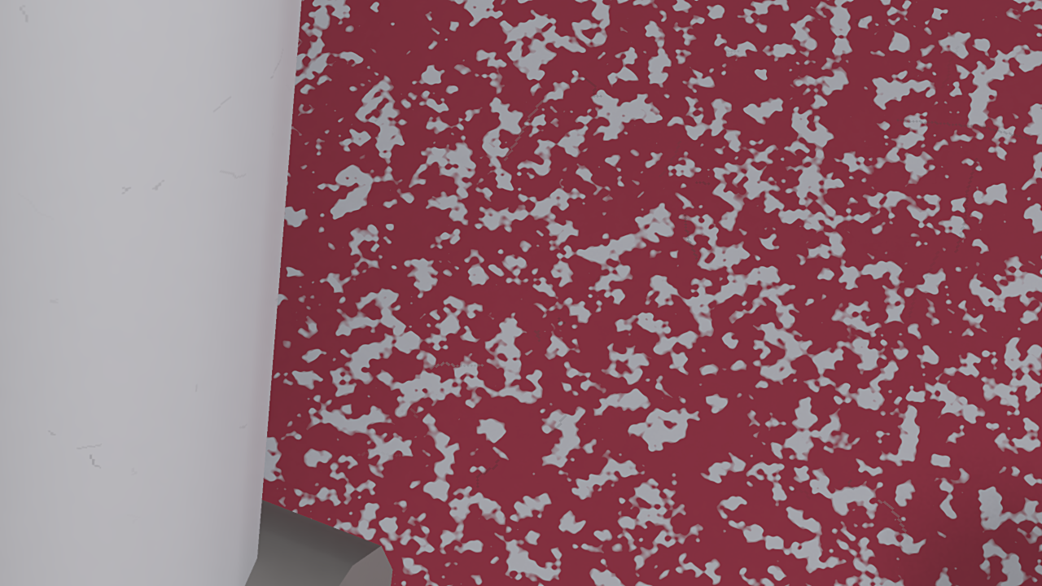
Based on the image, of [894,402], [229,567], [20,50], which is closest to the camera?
[20,50]

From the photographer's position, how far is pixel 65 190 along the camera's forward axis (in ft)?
2.061

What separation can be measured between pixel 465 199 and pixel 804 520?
0.400 feet

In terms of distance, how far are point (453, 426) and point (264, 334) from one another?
13.26 inches

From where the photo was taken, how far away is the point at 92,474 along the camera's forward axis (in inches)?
26.78

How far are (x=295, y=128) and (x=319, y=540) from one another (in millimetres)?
319

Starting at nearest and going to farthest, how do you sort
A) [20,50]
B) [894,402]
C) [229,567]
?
1. [20,50]
2. [229,567]
3. [894,402]

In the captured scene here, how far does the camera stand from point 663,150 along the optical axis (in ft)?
3.499

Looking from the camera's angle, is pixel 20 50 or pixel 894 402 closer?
pixel 20 50

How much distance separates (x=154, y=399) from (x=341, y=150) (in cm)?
39.8

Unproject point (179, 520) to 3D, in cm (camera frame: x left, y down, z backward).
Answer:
(5.7, 3.8, -69.9)

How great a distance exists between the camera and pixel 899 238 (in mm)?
1055

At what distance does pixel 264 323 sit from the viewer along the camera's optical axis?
689 mm

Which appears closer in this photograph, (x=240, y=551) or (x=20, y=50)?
(x=20, y=50)

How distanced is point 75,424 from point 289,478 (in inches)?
13.78

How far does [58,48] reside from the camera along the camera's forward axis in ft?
1.986

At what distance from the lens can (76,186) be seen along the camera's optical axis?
62.8 centimetres

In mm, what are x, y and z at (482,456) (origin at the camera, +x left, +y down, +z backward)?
(9, 40, -1023)

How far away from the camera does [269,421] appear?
102.7cm

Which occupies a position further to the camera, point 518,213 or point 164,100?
point 518,213

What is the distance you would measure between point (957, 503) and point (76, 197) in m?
0.431

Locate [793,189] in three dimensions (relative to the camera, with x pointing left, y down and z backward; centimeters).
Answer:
(-6.9, -2.6, -106.1)

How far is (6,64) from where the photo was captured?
1.996 ft
